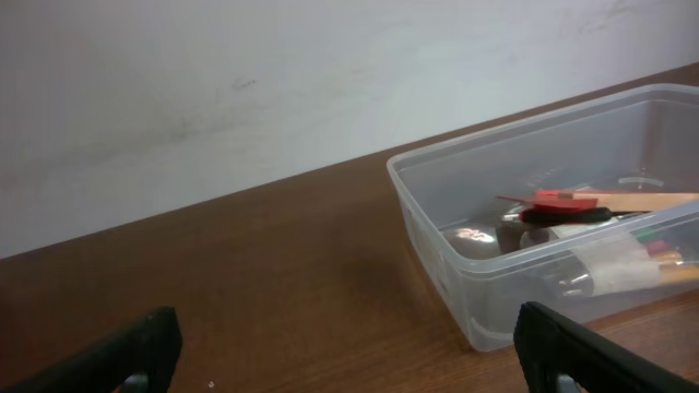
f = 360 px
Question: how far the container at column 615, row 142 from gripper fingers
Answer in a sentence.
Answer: The container is located 43.1 cm from the end effector's fingertips.

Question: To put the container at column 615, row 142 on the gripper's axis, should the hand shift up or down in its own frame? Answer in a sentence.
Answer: To aim directly at the container at column 615, row 142, the end effector must shift, in its own frame, down.

